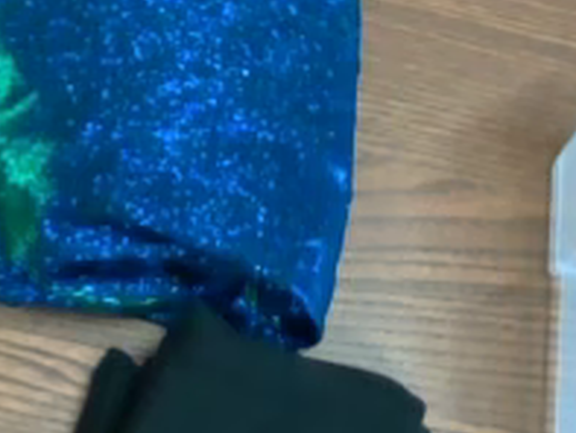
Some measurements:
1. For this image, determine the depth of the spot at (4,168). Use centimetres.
35.8
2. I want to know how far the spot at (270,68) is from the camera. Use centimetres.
39.8
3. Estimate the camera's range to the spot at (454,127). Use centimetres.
48.0
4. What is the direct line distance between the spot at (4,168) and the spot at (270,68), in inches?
4.6
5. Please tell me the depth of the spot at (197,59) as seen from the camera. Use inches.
15.0
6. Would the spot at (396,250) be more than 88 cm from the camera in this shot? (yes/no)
No
